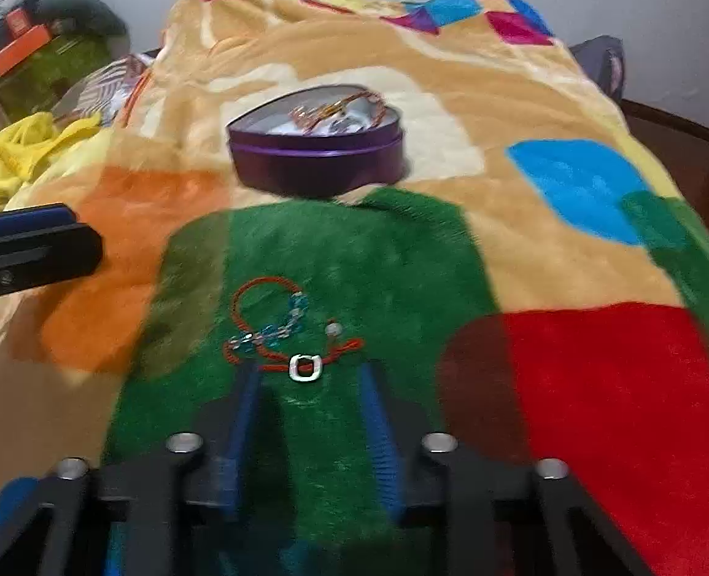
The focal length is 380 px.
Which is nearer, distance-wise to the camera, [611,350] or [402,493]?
[402,493]

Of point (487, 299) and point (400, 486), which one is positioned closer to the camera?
point (400, 486)

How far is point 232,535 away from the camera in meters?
0.095

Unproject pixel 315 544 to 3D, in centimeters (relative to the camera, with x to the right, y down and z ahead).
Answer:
(-0.9, 7.7, 9.5)

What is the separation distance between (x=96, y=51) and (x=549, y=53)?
1.814 meters

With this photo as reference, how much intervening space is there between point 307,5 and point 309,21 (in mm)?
244

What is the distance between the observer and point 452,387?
12.6 cm

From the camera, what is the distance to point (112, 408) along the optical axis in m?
0.116

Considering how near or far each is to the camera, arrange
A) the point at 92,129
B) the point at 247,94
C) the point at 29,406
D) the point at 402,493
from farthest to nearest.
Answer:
the point at 92,129, the point at 247,94, the point at 29,406, the point at 402,493

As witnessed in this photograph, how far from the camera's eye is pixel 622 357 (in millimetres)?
119

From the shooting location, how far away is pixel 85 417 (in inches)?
4.38

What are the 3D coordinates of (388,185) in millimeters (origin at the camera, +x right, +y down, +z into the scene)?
(19, -54, 195)

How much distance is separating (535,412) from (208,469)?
0.104 m

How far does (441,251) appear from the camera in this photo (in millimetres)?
160

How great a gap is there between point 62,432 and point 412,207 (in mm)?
178

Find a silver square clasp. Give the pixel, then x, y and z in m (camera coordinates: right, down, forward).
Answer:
(293, 369), at (-0.021, 0.029, 0.130)

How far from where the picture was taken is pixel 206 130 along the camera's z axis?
257 millimetres

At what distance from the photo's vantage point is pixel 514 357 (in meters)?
0.128
